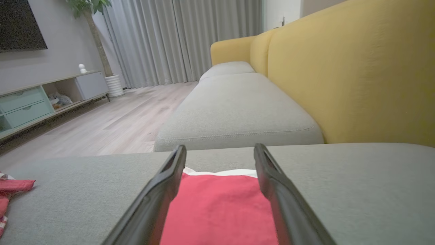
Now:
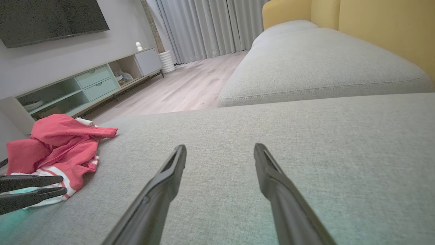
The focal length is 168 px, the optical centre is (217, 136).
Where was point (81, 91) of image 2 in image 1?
[2, 115]
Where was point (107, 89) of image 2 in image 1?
[37, 113]
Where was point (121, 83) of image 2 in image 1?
[56, 107]
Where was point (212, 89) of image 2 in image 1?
[161, 118]
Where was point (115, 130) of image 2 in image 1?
[32, 182]
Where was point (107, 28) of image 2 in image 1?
[45, 47]
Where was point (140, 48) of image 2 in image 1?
[83, 70]
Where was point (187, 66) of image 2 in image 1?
[138, 91]
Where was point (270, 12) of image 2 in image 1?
[217, 51]
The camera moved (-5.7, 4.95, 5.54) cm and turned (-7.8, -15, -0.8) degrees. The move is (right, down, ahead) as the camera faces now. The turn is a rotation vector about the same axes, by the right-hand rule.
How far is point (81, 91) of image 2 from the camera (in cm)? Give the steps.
Same point in image 1: (2, 115)
Lens distortion: too large to triangulate
Depth ~ 176.9 cm
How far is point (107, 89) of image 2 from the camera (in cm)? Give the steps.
Same point in image 1: (37, 113)
Lens distortion: too large to triangulate
Depth ~ 201.1 cm
